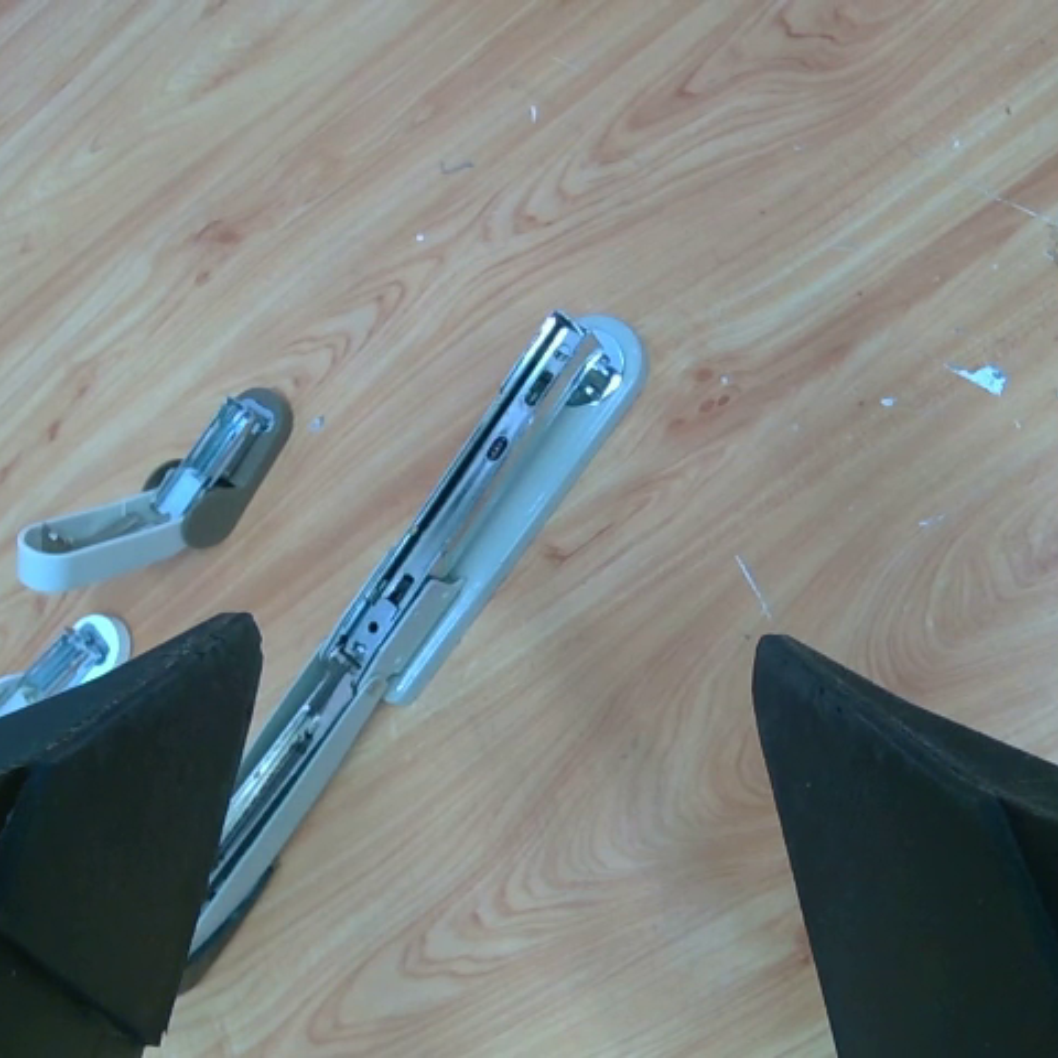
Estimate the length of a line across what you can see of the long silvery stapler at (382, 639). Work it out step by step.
Actual span ≈ 3.6 cm
Edge pixels: (346, 614), (431, 673)
Span in the image = √((431 - 346)² + (673 - 614)²) = 103 px
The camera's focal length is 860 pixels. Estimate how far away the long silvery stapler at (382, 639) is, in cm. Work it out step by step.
Depth = focal length · actual span / span in the image = 860 · 3.6 / 103 = 30.1 cm
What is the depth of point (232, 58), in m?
0.389
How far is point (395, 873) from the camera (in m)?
0.293
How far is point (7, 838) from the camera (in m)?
0.078
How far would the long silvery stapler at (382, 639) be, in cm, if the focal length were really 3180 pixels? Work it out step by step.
Depth = focal length · actual span / span in the image = 3180 · 3.6 / 103 = 111.1 cm
